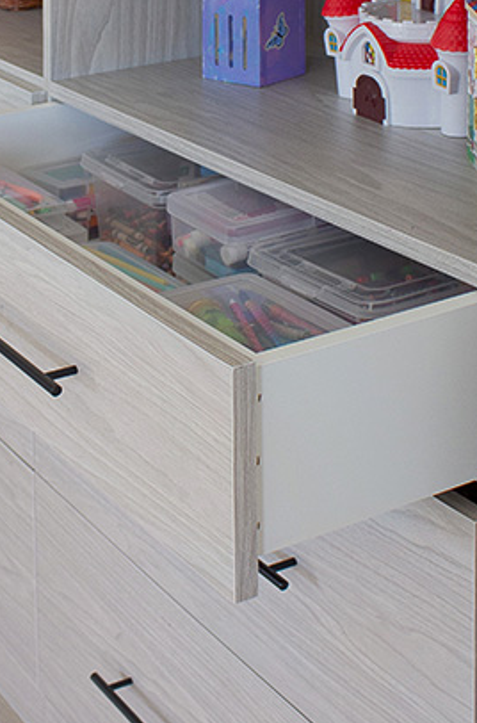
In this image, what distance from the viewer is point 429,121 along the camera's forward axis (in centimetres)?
135

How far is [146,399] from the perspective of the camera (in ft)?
3.23

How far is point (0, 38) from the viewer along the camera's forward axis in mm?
1823

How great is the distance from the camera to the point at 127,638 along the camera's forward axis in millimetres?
1517

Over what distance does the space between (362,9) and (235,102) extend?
0.56 ft

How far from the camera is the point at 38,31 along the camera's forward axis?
6.19 ft

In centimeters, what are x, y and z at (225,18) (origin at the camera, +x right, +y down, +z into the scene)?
(-2, -39, 153)

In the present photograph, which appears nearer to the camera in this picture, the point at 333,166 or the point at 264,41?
the point at 333,166

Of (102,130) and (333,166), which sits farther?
(102,130)

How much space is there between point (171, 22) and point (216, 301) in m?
0.65

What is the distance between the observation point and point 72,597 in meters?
1.62

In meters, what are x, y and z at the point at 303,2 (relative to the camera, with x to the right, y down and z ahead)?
(0.07, -0.41, 1.52)

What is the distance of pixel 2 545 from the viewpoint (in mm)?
1784

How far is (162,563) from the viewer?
1.42 m

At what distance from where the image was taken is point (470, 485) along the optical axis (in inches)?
43.5

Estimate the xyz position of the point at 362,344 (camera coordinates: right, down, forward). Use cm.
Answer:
(8, -1, 92)

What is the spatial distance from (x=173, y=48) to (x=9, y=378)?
2.04 ft

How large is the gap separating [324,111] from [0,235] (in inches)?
17.1

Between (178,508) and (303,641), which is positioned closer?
(178,508)

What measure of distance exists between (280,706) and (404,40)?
25.7 inches

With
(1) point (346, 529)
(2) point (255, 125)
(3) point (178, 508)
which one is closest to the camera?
(3) point (178, 508)

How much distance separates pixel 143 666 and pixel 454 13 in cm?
77

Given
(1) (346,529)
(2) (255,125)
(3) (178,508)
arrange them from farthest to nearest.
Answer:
(2) (255,125)
(1) (346,529)
(3) (178,508)
